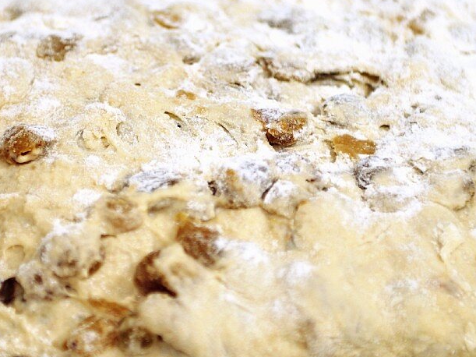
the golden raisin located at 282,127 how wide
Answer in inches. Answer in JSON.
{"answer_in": 0.3}
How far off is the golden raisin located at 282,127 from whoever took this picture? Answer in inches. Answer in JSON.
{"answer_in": 9.6}
